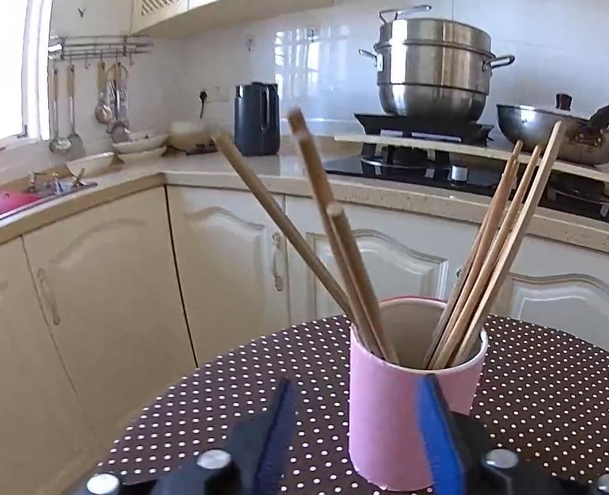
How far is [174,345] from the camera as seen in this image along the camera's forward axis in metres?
1.119

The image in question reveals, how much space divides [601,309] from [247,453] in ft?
2.224

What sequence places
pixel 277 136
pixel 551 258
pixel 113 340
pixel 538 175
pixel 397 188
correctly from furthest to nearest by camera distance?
1. pixel 277 136
2. pixel 113 340
3. pixel 397 188
4. pixel 551 258
5. pixel 538 175

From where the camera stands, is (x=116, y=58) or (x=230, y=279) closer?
(x=230, y=279)

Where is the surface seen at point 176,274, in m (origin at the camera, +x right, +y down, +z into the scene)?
(-0.382, 0.071, 1.085)

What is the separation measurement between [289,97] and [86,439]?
134.0cm

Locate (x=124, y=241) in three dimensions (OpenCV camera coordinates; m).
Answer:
(-0.469, -0.026, 0.912)

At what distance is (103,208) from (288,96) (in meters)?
0.842

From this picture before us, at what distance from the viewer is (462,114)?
77.3 centimetres

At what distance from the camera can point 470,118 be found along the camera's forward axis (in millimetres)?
786

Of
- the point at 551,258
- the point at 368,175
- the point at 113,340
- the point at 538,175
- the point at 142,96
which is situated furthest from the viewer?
the point at 142,96

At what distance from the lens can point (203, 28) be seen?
53.90 inches

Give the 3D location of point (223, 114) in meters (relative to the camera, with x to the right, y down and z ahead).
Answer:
(-0.363, -0.581, 1.570)

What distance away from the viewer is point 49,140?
3.707 feet

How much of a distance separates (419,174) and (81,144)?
121.8 cm

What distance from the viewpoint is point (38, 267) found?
0.706m

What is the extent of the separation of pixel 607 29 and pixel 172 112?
5.530 feet

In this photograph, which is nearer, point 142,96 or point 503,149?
point 503,149

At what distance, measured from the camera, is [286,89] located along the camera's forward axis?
1.388 m

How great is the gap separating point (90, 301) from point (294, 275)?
522 millimetres

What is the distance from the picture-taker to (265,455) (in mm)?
81

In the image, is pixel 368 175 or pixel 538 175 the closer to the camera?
pixel 538 175

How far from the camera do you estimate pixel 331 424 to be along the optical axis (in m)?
0.278
